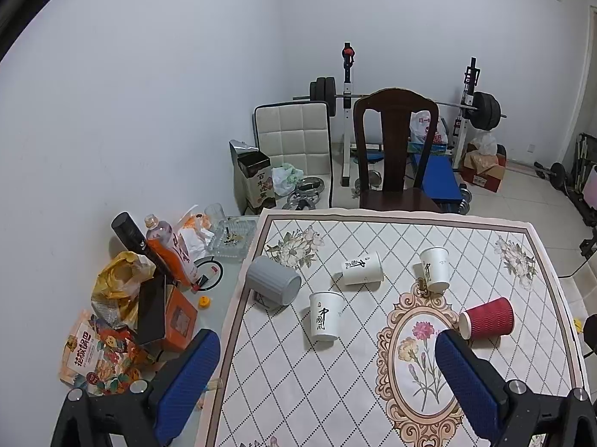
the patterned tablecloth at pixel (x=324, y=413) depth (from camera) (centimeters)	43
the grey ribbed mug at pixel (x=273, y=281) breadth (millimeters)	81
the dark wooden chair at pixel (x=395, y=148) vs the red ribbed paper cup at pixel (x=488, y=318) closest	red ribbed paper cup
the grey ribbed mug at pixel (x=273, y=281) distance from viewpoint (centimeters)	55
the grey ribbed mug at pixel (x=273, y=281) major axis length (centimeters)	12
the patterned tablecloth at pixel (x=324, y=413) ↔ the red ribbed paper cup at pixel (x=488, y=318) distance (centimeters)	38
